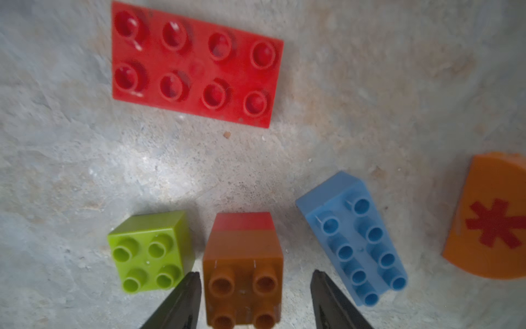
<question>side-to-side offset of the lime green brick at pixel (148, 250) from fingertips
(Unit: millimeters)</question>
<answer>left: 52</answer>
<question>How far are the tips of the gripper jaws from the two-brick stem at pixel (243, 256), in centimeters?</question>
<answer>3.2</answer>
